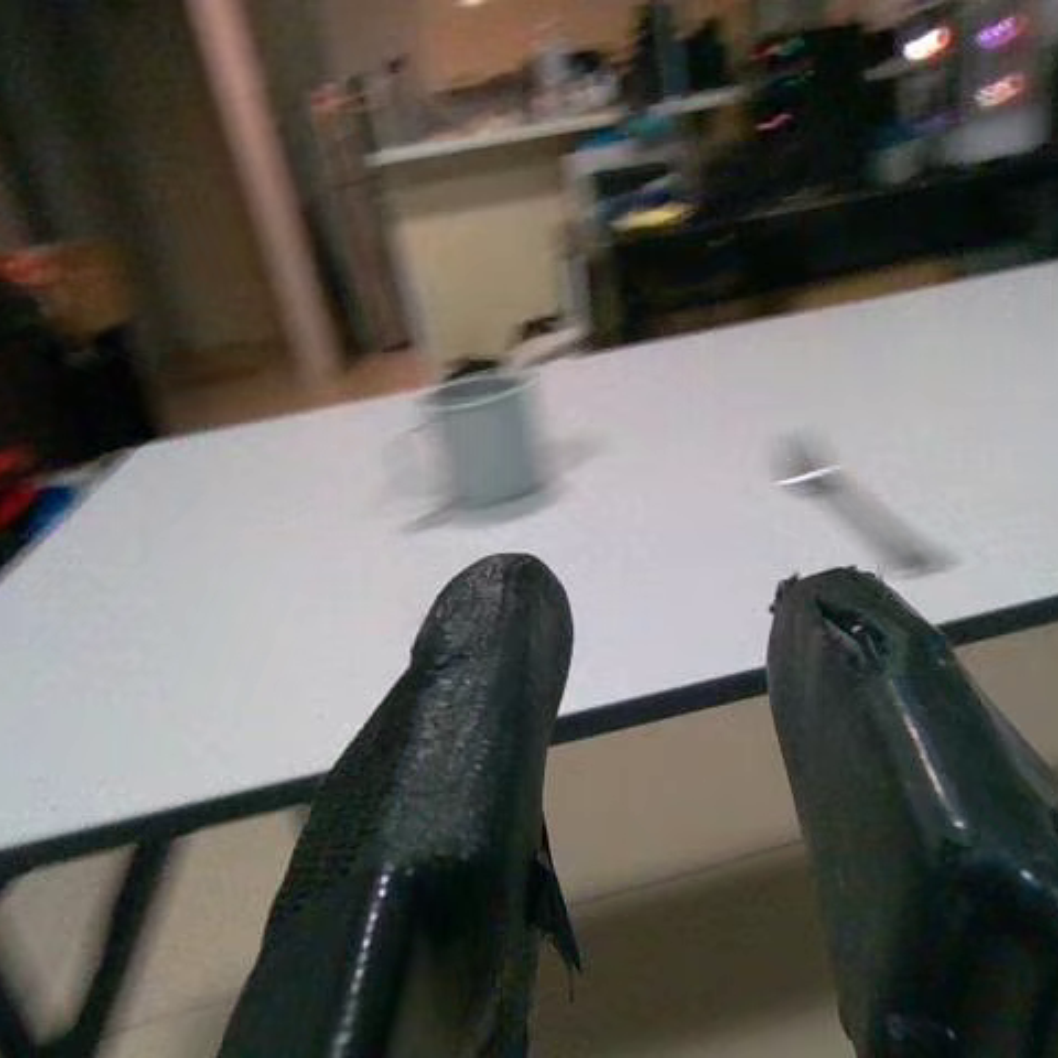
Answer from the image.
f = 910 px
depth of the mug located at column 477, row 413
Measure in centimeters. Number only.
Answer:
59.1
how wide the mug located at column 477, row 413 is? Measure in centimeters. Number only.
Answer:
6.3
